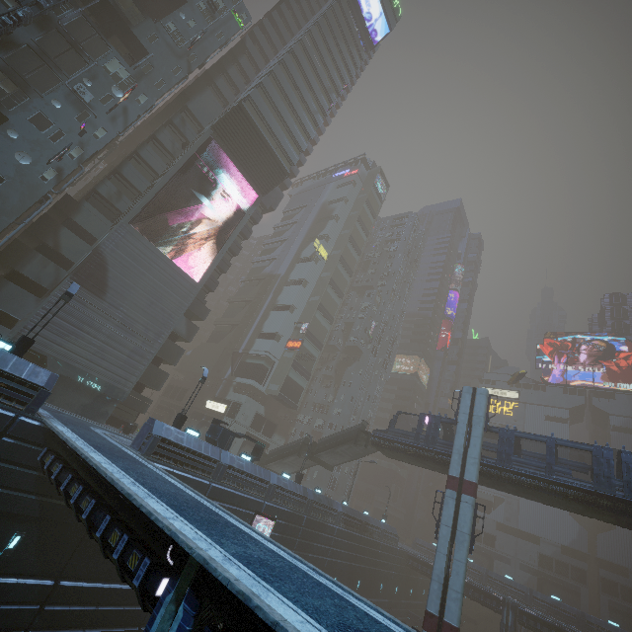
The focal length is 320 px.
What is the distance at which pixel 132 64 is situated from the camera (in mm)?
31297

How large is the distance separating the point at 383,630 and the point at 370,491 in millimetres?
79207

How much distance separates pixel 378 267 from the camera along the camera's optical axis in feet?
261

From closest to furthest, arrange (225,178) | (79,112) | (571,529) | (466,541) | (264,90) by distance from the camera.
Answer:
1. (466,541)
2. (79,112)
3. (264,90)
4. (225,178)
5. (571,529)

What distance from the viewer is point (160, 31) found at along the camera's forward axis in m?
31.9

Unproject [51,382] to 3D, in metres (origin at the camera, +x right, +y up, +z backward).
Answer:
(-13.32, -3.36, -15.93)

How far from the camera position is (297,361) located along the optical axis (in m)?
53.3

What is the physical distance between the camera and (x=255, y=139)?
3631cm

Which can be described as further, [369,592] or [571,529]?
[571,529]

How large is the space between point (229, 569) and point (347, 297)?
71.7m

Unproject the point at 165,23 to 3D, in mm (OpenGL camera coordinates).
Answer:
(-15414, 29969, -32344)

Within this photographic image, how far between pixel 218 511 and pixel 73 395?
20.5 meters

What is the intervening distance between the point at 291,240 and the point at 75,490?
64.4 meters

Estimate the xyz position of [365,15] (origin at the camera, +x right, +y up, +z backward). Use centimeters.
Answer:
(835, 5037, -5294)

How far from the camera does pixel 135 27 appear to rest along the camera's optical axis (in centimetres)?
3014

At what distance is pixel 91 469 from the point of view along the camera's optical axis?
1121 cm

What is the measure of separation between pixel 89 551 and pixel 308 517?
1841 centimetres

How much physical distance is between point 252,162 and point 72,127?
17.2 m

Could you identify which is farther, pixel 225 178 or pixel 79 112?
pixel 225 178

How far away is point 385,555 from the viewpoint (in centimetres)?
4122

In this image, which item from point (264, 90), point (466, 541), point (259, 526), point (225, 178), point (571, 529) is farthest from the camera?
point (571, 529)

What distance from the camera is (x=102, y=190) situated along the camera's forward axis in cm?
2914

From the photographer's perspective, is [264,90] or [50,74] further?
[264,90]
